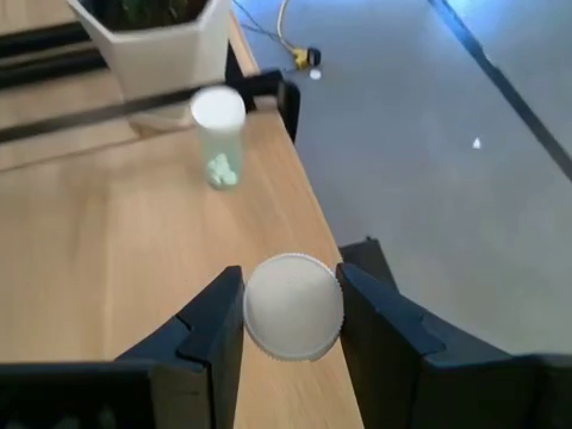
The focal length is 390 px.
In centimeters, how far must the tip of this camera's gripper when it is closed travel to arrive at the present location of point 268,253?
10.7

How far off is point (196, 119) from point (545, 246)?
1.482m

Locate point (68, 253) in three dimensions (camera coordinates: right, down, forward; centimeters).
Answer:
(-12.1, 2.2, 20.6)

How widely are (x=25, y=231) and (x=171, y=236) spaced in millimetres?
84

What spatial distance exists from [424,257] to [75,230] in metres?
1.213

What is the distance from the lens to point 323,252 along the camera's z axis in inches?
8.62

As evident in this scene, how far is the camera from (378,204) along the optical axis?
1355 millimetres

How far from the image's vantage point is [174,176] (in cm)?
23.2

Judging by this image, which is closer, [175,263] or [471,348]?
[471,348]

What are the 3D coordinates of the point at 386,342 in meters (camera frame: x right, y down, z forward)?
(0.018, 0.024, 0.072)

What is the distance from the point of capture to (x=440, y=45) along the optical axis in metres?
1.757

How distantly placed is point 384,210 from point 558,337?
62.5 centimetres

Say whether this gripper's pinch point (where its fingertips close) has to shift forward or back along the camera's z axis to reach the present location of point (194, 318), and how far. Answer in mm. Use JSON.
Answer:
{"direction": "back", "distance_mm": 38}

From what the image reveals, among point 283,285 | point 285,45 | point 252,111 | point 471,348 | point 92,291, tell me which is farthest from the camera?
point 285,45

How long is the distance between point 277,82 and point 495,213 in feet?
4.424

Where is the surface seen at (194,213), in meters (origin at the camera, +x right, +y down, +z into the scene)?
(-0.054, 0.000, 0.223)

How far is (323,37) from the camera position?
1.710 m

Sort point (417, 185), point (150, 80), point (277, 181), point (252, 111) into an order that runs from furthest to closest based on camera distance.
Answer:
point (417, 185), point (150, 80), point (252, 111), point (277, 181)

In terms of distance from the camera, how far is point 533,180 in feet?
4.808

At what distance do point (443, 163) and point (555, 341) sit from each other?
658 mm

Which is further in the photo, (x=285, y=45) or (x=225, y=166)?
(x=285, y=45)

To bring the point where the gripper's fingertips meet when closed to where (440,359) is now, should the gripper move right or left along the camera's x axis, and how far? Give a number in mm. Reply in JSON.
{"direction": "right", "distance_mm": 22}

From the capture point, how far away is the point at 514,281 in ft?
4.181

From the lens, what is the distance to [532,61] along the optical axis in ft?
5.770

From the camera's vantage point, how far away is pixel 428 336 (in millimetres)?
68

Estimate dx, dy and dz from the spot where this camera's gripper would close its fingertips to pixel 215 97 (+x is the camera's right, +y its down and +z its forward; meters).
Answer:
(-0.036, -0.076, 0.076)

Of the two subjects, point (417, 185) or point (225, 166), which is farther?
point (417, 185)
